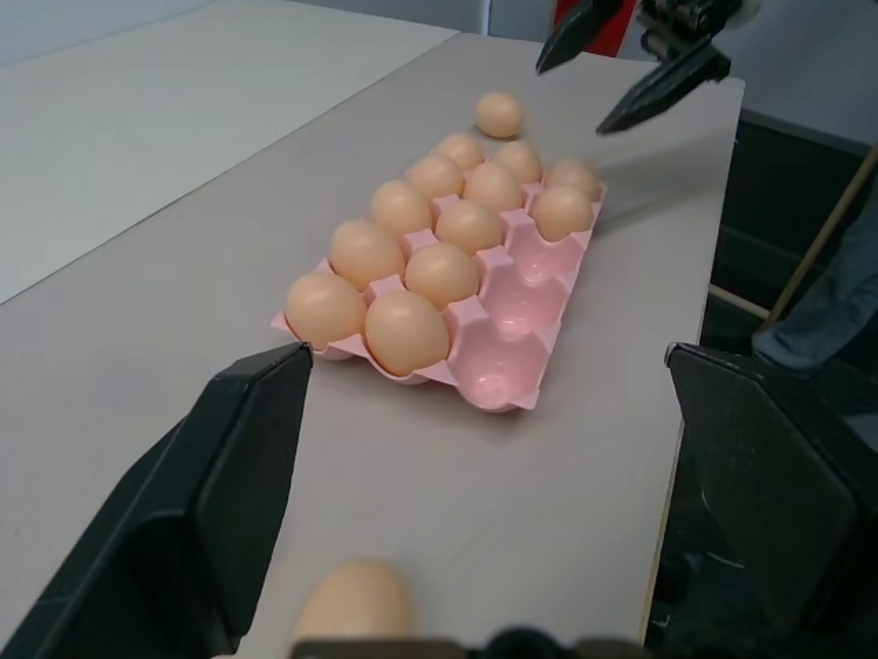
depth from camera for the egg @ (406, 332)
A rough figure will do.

I'd estimate 25 cm.

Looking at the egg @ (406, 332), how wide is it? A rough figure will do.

4 cm

